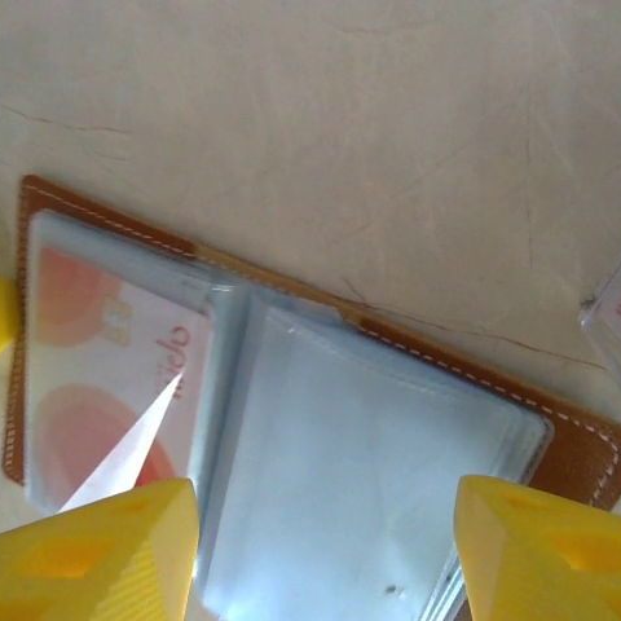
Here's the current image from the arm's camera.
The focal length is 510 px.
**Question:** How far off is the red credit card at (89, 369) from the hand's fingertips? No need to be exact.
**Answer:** Around 8 cm.

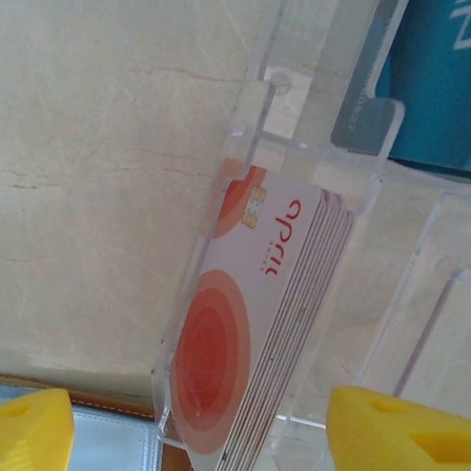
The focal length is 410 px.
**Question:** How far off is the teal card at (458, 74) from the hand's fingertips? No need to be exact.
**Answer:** Around 9 cm.

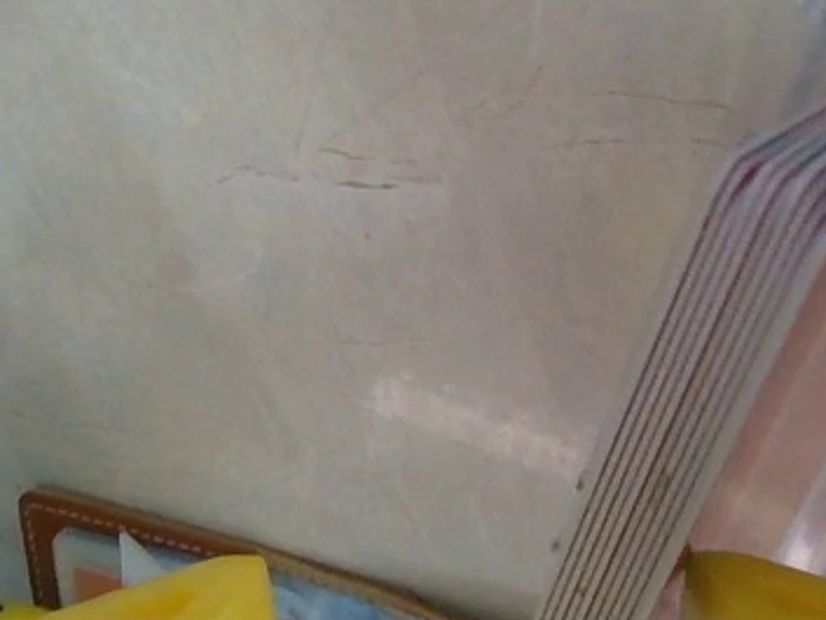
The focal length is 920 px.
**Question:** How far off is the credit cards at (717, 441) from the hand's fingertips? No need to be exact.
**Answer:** Around 3 cm.

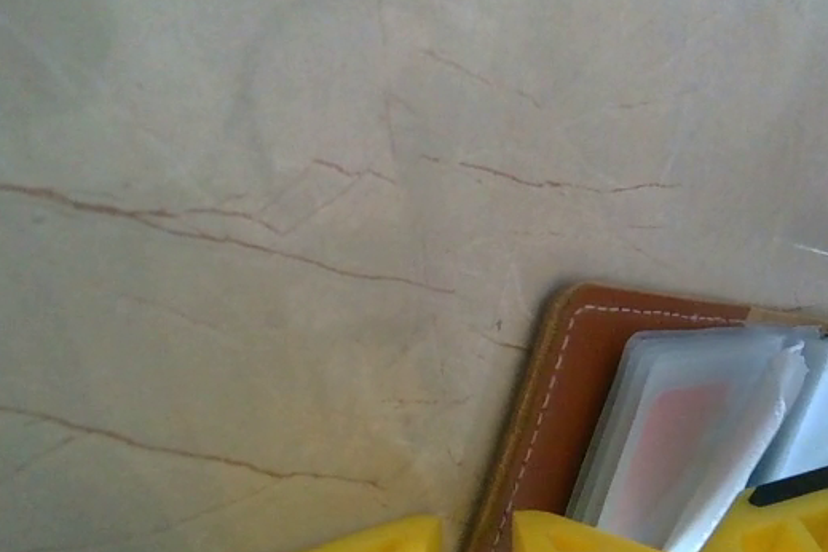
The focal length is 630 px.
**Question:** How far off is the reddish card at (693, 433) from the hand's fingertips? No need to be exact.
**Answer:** Around 4 cm.

